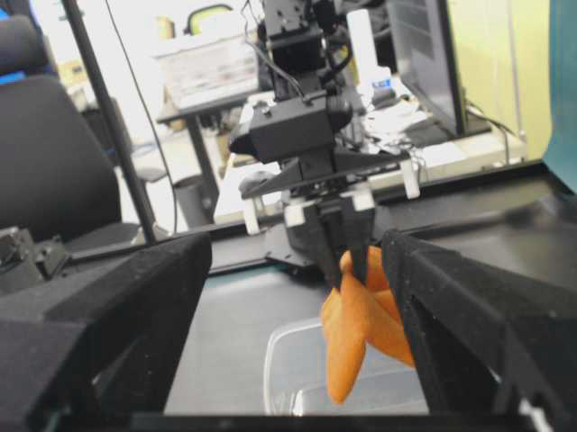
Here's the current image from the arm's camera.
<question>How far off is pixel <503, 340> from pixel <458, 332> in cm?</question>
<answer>Looks like 1.8 cm.</answer>
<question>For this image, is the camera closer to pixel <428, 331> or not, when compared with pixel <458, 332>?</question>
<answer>no</answer>
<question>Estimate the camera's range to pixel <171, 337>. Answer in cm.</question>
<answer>About 12.9 cm.</answer>
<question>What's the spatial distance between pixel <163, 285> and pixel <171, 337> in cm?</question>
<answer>approx 1.8 cm</answer>
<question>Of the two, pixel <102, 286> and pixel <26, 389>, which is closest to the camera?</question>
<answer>Looks like pixel <26, 389>.</answer>
